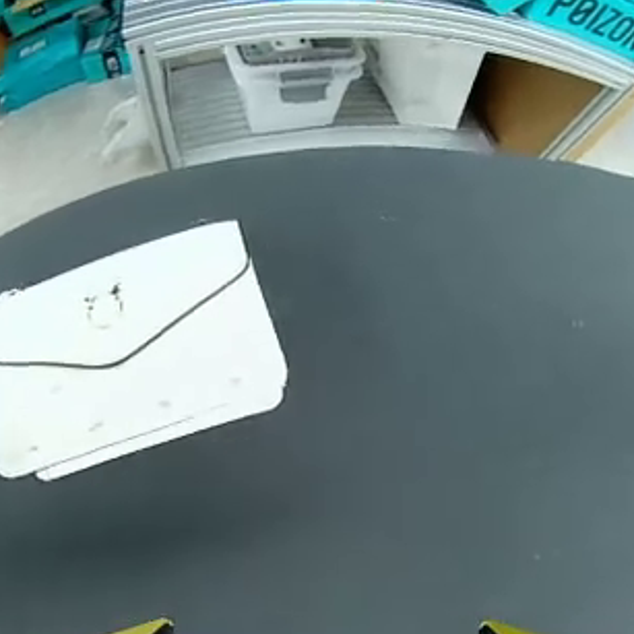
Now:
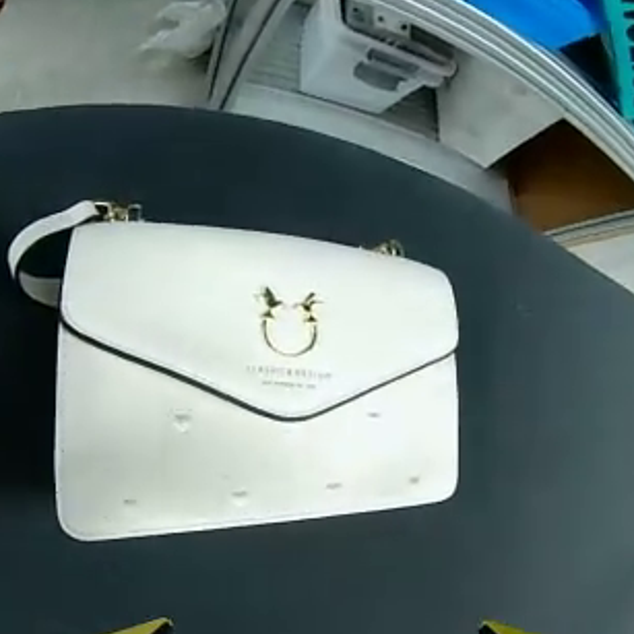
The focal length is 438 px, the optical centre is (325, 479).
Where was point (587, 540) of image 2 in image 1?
[591, 424]
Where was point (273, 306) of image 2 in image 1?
[92, 302]
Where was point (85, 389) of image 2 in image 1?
[1, 390]
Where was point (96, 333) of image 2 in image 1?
[2, 358]
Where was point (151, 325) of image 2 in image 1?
[28, 342]
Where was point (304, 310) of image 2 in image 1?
[113, 295]
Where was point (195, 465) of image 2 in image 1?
[64, 415]
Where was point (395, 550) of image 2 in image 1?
[306, 466]
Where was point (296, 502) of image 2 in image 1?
[135, 422]
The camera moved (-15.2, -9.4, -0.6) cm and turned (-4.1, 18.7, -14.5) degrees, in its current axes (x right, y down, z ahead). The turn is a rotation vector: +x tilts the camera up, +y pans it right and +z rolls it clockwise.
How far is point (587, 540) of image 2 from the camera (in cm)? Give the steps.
In image 1: (591, 424)
Lens distortion: too large to triangulate
Depth ≈ 40.5 cm
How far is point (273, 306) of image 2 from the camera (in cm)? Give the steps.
In image 1: (92, 302)
Lens distortion: too large to triangulate
Depth ≈ 17.2 cm
